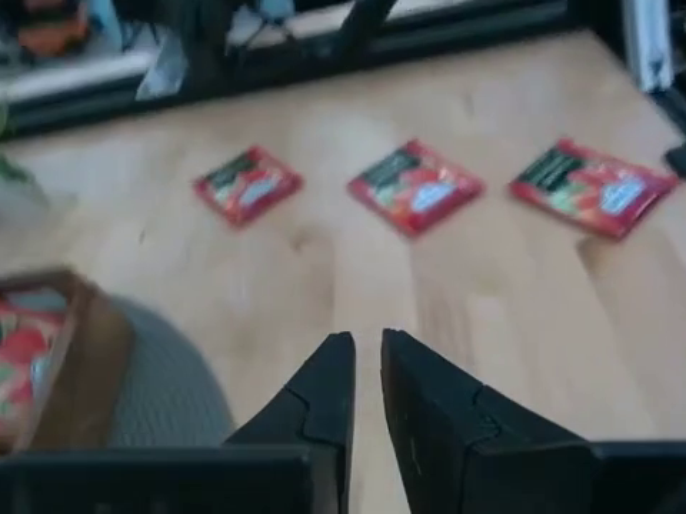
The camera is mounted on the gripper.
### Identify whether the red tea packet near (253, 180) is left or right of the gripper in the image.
left

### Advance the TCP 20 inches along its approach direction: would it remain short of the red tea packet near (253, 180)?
No.

